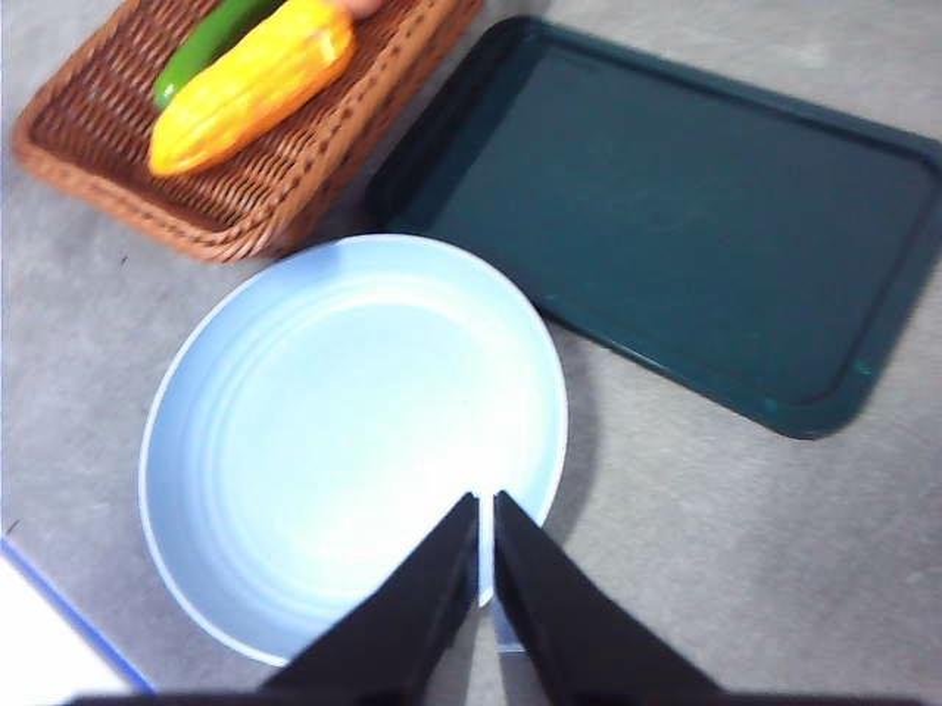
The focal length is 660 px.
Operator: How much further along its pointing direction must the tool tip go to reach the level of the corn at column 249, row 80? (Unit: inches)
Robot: Something like 11 in.
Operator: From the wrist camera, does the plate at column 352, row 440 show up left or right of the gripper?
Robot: That's left.
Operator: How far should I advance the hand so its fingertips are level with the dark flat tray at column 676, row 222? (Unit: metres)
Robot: About 0.23 m along the axis.
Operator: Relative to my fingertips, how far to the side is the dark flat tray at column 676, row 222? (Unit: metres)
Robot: Close to 0.10 m to the right.
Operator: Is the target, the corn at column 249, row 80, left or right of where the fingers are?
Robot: The answer is left.
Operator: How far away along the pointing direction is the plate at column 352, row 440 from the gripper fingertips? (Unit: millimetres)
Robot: 177 mm more.
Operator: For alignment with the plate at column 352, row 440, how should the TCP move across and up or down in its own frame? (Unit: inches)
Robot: It's 2 in to the left and 3 in down in the gripper's frame.
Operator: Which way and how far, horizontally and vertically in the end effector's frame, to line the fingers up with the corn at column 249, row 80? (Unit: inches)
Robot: To line the gripper up with the corn at column 249, row 80 in its own frame, it should move 5 in to the left and 3 in up.
